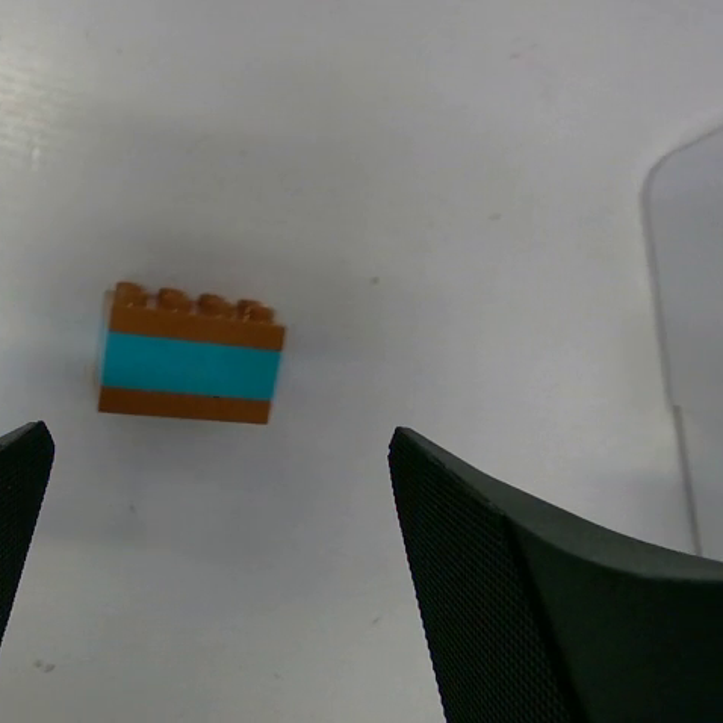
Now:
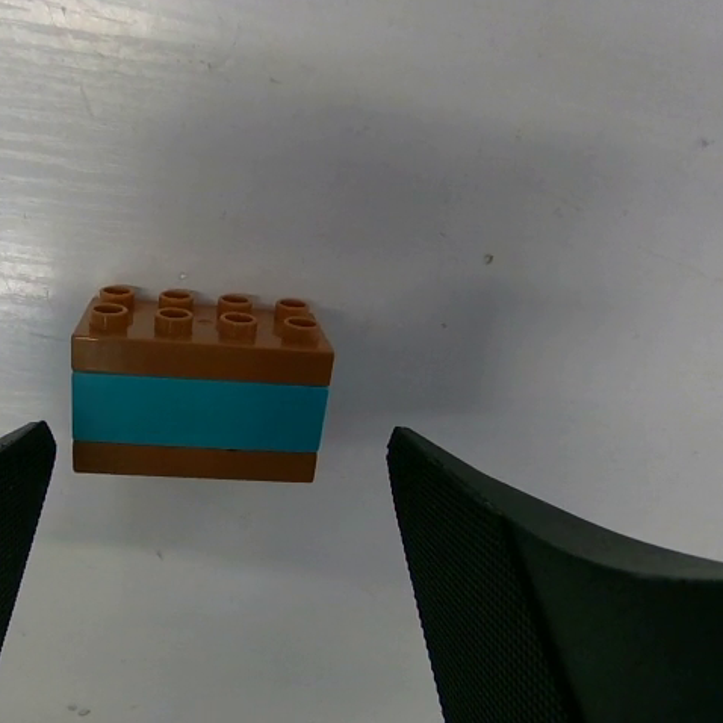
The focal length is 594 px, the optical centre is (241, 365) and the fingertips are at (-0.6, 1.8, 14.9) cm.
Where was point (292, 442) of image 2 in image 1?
[255, 392]
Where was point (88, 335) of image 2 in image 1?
[125, 306]
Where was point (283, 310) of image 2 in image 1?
[244, 304]
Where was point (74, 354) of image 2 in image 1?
[112, 318]
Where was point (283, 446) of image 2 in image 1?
[249, 395]
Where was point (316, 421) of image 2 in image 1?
[272, 376]
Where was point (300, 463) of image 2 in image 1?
[260, 408]
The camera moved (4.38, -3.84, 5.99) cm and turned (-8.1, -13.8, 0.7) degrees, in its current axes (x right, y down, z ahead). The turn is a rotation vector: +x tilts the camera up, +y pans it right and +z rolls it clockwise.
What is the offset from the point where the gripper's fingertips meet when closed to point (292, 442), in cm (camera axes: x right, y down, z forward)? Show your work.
In image 1: (255, 392)
Lens distortion: small
With the camera's turn undone = (255, 392) rotated by (8.1, 13.8, -0.7) degrees = (402, 306)
Shift in y = 306 - 442 = -136 px
Pixels from centre = 306 - 365 = -59 px
Depth = (focal length × move down - pixels from centre × move ahead) / shift = (594 × (-3.84) - (-59) × 5.99) / (-136) = (-2280.96 - (-353.41)) / (-136) = -1927.55 / (-136) = 14.2 cm
Right of the camera = (x - centre x) × depth / focal length = (292 - 241) × 14.2 / 594 = 1.2 cm
Down from the camera = (y - centre y) × depth / focal length = (442 - 365) × 14.2 / 594 = 1.8 cm
Offset = (right, down, depth) - fingertips = (1.2, 1.8, 14.2) - (-0.6, 1.8, 14.9) = (1.8, 0.0, -0.7) cm
Between the fingers? yes
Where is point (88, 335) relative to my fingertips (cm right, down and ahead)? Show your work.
In image 1: (125, 306)
Lens distortion: small
With the camera's turn undone = (125, 306) rotated by (8.1, 13.8, -0.7) degrees = (267, 221)
Shift in x = 267 - 88 = 179 px
Pixels from centre = 267 - 241 = 26 px
Depth = (focal length × move right - pixels from centre × move ahead) / shift = (594 × 4.38 - 26 × 5.99) / 179 = (2601.72 - 155.74) / 179 = 2445.98 / 179 = 13.7 cm
Right of the camera = (x - centre x) × depth / focal length = (88 - 241) × 13.7 / 594 = -3.5 cm
Down from the camera = (y - centre y) × depth / focal length = (335 - 365) × 13.7 / 594 = -0.7 cm
Offset = (right, down, depth) - fingertips = (-3.5, -0.7, 13.7) - (-0.6, 1.8, 14.9) = (-2.9, -2.5, -1.2) cm
Between the fingers? no
